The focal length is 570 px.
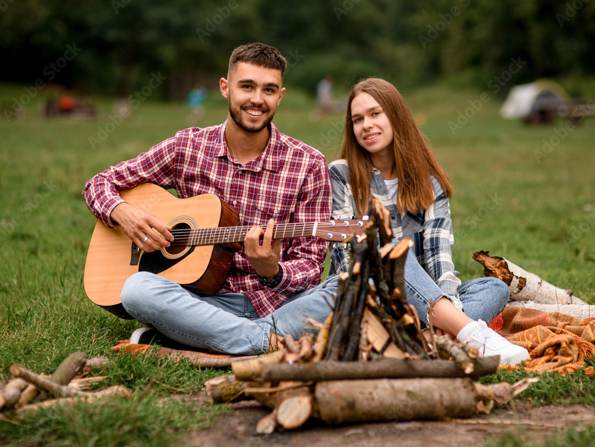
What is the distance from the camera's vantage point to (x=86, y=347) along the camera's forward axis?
3293 millimetres

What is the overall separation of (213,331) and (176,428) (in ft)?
2.66

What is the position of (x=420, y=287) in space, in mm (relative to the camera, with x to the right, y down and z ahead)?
(686, 358, 3196)

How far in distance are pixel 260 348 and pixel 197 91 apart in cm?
2577

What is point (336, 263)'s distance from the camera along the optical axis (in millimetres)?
3672

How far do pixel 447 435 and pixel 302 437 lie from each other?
581 mm

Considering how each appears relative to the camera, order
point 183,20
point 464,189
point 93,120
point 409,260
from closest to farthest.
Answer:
point 409,260 < point 464,189 < point 93,120 < point 183,20

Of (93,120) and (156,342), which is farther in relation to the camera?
(93,120)

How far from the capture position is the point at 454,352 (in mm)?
2441

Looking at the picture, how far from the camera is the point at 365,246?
247 centimetres

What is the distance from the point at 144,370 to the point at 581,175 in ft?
29.2

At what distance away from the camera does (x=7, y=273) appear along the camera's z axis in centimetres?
460

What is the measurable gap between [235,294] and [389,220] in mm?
1383

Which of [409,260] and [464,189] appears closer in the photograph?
[409,260]

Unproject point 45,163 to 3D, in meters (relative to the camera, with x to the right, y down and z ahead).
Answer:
(-4.07, -0.96, 9.35)

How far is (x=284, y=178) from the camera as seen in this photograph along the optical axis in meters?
3.64

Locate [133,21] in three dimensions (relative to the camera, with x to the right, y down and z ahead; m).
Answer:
(-11.51, -14.14, 40.46)

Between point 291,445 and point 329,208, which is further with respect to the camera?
point 329,208

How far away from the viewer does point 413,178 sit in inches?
146

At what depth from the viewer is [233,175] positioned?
3670 millimetres

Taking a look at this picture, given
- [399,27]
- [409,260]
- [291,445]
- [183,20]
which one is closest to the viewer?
[291,445]

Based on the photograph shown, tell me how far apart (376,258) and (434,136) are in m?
15.8

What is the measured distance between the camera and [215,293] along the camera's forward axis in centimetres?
353
